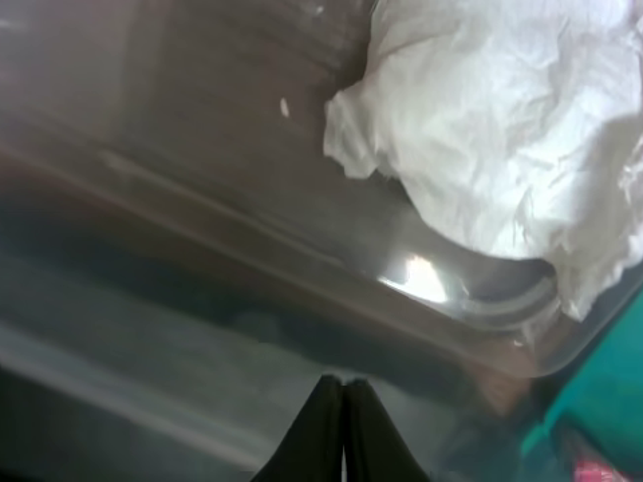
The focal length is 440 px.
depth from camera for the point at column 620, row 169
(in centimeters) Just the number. 13.8
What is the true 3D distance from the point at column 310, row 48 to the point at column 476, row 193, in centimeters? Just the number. 7.8
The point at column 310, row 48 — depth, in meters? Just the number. 0.156
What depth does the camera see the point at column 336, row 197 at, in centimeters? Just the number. 17.4
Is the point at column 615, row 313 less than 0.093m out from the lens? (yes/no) No.
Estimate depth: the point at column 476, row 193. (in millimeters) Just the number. 146
